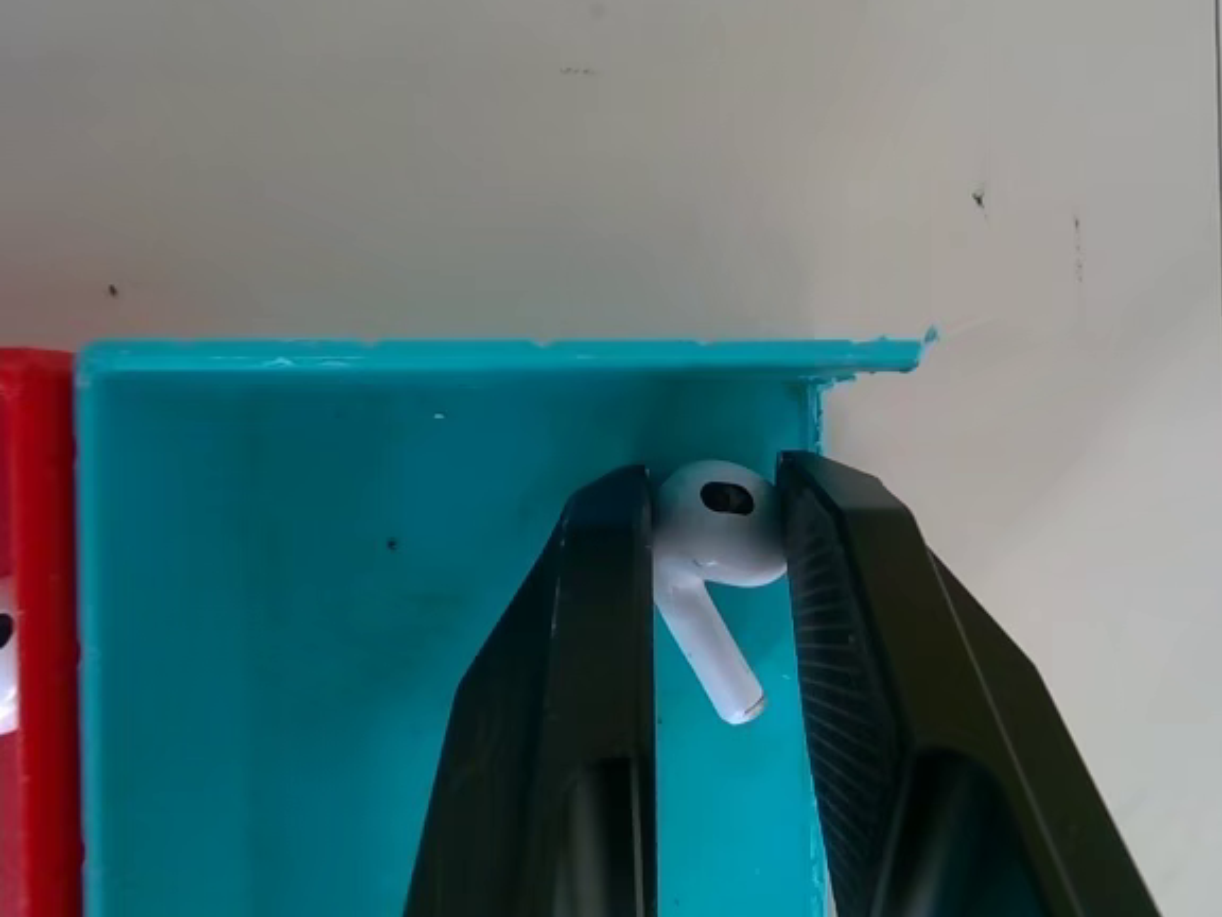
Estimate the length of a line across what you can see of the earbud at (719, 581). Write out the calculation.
True span ≈ 3.2 cm
Endpoints: (719, 461), (719, 712)
Span in the image = 712 − 461 = 251 px
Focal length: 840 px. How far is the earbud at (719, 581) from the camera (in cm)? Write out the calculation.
Distance = focal length × true span ÷ span in the image = 840 × 3.2 ÷ 251 = 10.7 cm
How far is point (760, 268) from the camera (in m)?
0.12
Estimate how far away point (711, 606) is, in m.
0.10
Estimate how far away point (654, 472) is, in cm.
11.2
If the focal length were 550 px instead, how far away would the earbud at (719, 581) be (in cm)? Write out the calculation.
Distance = focal length × true span ÷ span in the image = 550 × 3.2 ÷ 251 = 7.0 cm
